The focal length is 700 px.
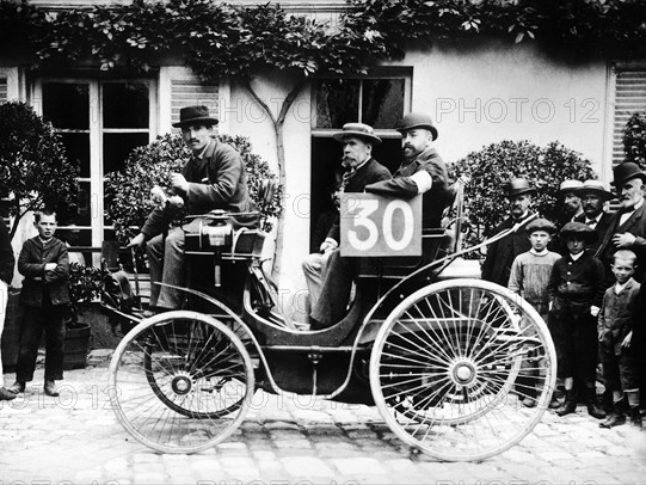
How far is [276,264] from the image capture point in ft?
27.3

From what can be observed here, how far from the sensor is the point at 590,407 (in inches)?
218

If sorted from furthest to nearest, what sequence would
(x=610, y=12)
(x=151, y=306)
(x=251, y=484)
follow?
(x=610, y=12) → (x=151, y=306) → (x=251, y=484)

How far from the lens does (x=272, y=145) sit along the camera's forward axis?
8360mm

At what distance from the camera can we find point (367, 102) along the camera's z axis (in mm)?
8429

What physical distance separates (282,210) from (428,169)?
3.89m

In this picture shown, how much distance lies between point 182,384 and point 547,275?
3288 millimetres

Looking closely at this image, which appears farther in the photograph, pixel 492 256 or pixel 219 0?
pixel 219 0

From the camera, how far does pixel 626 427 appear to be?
515 centimetres

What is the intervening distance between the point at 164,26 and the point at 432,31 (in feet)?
9.94

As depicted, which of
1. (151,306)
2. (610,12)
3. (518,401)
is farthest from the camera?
(610,12)

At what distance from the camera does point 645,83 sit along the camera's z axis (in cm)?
781

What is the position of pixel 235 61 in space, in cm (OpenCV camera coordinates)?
(-100, -207, 793)

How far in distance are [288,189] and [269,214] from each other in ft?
2.49

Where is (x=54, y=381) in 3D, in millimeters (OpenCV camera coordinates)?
(-2385, 1235, 6142)

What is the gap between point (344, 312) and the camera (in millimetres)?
4612

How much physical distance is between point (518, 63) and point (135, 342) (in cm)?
576

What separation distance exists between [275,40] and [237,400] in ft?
14.3

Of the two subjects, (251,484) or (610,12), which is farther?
(610,12)

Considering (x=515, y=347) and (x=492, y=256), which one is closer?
(x=515, y=347)

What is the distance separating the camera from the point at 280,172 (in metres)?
8.32

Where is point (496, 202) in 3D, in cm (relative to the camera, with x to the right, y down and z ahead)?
(177, -41, 711)

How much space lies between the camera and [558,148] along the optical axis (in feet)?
25.3
